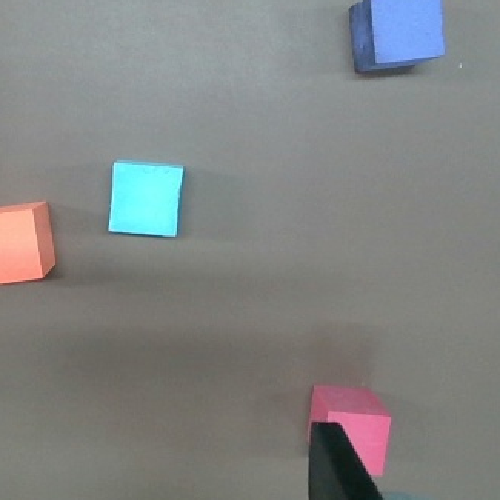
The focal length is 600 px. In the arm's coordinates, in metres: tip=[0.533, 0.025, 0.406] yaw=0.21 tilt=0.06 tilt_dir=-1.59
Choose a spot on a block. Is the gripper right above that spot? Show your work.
Block: pixel (10, 237)
Spot straight below the gripper: (168, 220)
Gap right in the image: about -0.136 m
Gap up in the image: about -0.012 m
Image right, in the arm's axes = (cos(yaw), sin(yaw)) = (cos(0.21), sin(0.21)) = (0.978, 0.208)
Image up, in the arm's axes = (-sin(yaw), cos(yaw)) = (-0.208, 0.978)
Move = gap right * image right + gap up * image up = -0.136 * (0.978, 0.208) + (-0.012) * (-0.208, 0.978) = (-0.131, -0.040) m
New position = tip + move = (0.533, 0.025) + (-0.131, -0.040) = (0.402, -0.015) m
Distance to move = sqrt((-0.131)^2 + (-0.040)^2) = 0.137 m
Lined up (within 0.02 m)? 0.137 >= 0.02, so no
